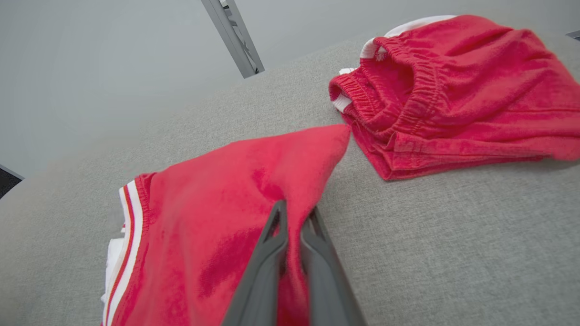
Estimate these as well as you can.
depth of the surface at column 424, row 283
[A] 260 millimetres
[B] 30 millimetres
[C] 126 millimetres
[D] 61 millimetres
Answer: [C]
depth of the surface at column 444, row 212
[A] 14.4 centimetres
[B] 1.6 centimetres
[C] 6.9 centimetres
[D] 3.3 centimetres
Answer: [A]
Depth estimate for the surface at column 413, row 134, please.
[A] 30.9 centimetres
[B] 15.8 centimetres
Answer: [B]
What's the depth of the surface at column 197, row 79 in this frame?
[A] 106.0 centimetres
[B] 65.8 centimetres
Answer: [B]
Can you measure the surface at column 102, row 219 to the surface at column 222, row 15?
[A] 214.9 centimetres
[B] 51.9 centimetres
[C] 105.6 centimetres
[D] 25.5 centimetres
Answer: [B]
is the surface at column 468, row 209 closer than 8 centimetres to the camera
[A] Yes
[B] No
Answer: [B]
